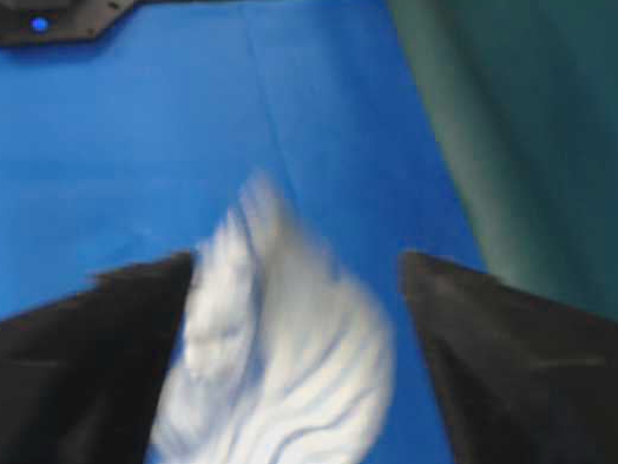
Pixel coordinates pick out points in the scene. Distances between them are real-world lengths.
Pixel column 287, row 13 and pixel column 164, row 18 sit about 12.1 cm from each other.
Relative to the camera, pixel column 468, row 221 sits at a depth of 68.8 cm.
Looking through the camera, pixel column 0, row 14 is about 66.6 cm away.
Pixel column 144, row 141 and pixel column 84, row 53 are 10.4 cm apart.
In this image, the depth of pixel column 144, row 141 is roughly 65.3 cm.
